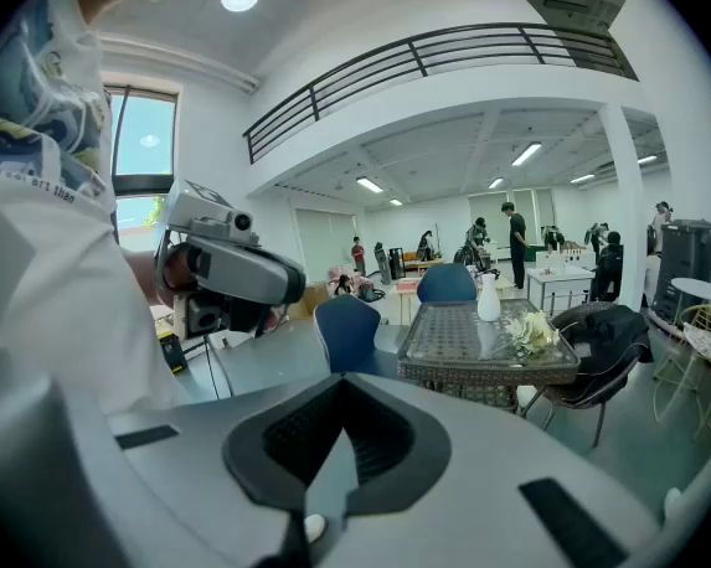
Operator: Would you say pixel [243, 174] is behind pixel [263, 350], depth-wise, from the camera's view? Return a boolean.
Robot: True
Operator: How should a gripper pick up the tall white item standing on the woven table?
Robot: Gently, keeping it upright
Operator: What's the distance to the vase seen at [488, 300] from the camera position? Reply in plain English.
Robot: Somewhere near 0.72 m.
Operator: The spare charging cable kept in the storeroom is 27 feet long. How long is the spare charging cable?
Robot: The spare charging cable is 27 feet long.
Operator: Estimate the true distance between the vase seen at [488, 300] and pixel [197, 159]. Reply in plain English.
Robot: roughly 3.81 m
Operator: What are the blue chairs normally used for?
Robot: Sitting on
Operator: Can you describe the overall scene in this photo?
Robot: This is a bright, white-walled indoor space with a railed balcony above and several people in the background. Chairs and a woven table stand in the middle, and a person close by on the left has a grey device at their hand.
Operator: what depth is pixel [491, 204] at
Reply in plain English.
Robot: About 5.31 m.
